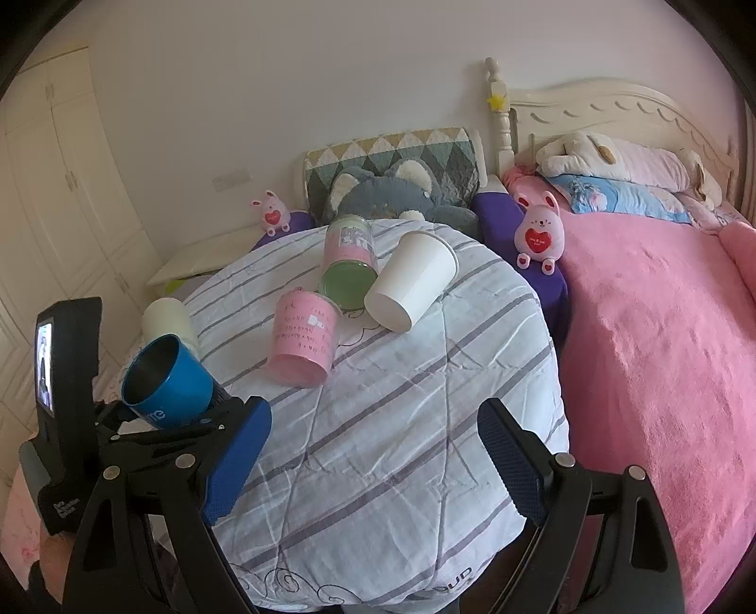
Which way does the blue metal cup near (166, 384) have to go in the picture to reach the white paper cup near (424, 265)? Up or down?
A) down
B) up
B)
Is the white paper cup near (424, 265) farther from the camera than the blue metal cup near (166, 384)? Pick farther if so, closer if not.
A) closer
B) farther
B)
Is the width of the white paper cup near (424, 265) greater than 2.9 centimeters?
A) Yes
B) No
A)
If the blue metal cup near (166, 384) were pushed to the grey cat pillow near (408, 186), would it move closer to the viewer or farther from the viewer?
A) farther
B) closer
A)
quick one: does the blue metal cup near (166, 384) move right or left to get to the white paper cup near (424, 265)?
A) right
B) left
A)
